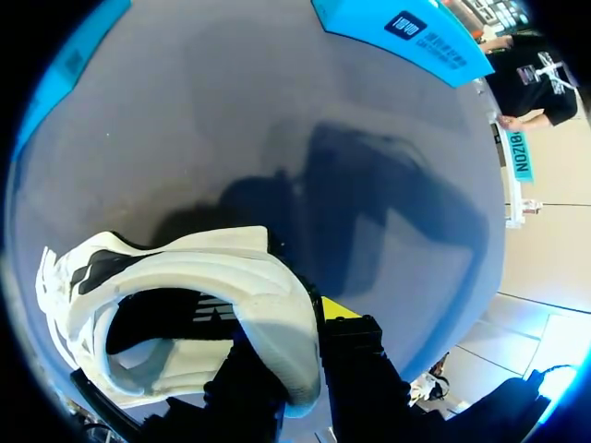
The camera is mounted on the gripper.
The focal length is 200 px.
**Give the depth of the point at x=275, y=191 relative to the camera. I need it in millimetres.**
166 millimetres.

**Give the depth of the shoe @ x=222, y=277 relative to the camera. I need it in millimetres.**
77 millimetres.

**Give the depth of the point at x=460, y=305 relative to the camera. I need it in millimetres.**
297 millimetres.

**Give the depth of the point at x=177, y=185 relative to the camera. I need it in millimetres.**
137 millimetres.

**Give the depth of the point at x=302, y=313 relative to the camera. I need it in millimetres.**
77 millimetres.

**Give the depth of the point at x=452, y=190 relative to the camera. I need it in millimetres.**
257 millimetres.

